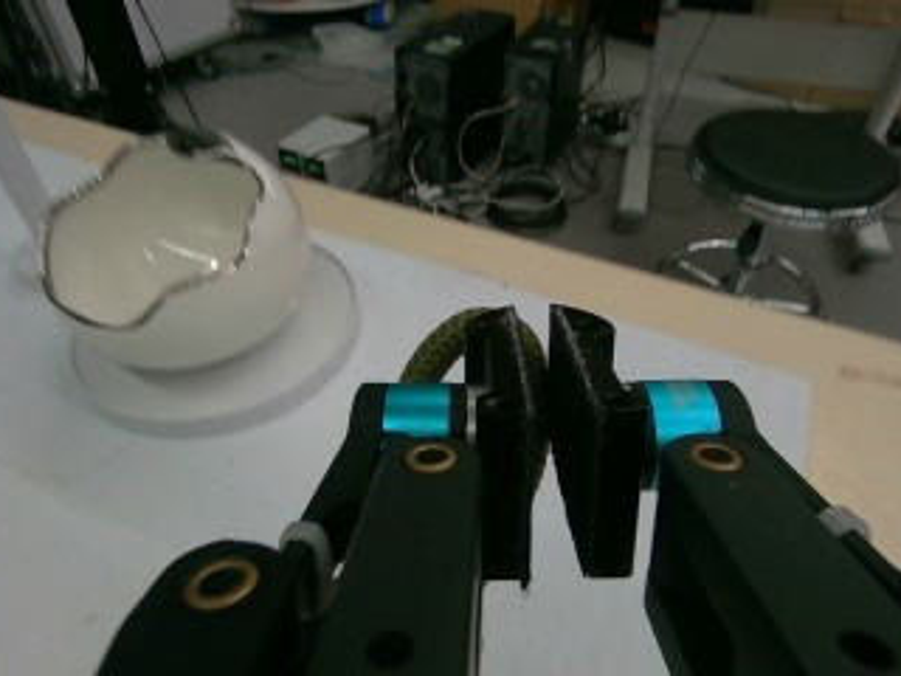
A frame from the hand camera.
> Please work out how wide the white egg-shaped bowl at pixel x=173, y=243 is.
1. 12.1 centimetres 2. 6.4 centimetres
1
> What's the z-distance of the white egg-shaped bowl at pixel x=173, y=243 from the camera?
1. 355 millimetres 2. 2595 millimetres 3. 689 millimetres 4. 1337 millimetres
1
